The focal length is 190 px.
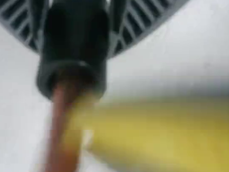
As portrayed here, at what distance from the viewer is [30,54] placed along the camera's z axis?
1.019ft

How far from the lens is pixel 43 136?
0.781 feet

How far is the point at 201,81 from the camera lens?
0.878 feet

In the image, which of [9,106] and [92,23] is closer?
[92,23]

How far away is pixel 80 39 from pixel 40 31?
1.5 centimetres

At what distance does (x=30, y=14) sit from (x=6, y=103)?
0.242 m

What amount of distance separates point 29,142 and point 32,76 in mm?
101

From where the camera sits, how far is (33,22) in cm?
6.2

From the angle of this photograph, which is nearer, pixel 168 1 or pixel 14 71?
pixel 168 1

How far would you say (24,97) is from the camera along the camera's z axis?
268 mm

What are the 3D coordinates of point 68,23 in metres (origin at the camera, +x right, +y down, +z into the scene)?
(-0.015, -0.020, 0.062)

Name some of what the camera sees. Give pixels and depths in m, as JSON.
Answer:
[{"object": "sleeve", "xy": [74, 51], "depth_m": 0.058}]

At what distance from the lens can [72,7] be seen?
0.211 ft

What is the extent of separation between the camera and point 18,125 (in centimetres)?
24.5

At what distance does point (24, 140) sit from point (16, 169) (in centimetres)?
3.2

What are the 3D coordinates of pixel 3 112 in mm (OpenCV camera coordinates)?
(-147, 35, 256)

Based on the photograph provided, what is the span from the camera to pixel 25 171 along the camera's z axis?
21.6cm
